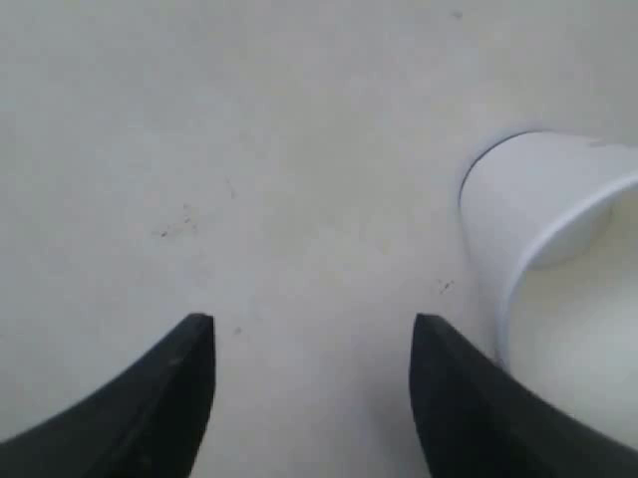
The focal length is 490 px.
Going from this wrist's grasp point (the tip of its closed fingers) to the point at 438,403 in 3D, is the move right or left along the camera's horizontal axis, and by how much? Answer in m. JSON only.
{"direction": "right", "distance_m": 0.025}

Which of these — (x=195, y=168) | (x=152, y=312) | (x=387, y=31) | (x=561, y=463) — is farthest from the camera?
(x=152, y=312)

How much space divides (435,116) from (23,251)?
0.571ft

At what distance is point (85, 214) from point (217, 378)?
0.299 ft

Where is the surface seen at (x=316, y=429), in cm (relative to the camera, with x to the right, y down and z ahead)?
(-0.1, 9.8, 22.8)

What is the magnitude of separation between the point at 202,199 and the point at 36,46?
0.256 feet

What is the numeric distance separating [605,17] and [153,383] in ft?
0.547

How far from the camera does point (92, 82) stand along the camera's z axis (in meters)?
0.178

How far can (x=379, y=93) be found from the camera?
0.559ft

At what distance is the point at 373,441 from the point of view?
22.8cm

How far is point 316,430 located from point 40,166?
16.3cm

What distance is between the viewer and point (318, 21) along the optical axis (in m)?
0.164

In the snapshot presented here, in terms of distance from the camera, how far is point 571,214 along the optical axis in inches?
3.82

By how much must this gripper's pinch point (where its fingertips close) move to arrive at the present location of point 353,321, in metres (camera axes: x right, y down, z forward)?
(0.015, 0.011, 0.085)

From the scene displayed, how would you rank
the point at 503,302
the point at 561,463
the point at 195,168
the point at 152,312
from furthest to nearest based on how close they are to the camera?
the point at 152,312 → the point at 195,168 → the point at 503,302 → the point at 561,463

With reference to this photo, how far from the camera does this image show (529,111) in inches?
6.64

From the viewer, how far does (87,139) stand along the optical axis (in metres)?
0.186

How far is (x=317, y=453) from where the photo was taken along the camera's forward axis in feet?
0.766

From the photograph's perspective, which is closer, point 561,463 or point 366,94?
point 561,463

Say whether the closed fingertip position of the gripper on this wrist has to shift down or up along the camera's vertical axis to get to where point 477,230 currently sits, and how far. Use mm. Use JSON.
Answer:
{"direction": "up", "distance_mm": 28}

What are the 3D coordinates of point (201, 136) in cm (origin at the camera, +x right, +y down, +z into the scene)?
(-4.3, -3.0, 18.2)

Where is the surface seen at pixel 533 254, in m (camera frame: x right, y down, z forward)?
(0.043, 0.007, 0.098)

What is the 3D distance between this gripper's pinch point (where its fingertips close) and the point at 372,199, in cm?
7.8

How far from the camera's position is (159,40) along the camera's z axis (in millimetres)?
170

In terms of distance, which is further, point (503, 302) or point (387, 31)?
point (387, 31)

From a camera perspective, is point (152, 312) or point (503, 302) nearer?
point (503, 302)

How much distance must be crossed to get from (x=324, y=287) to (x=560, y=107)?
0.355 ft
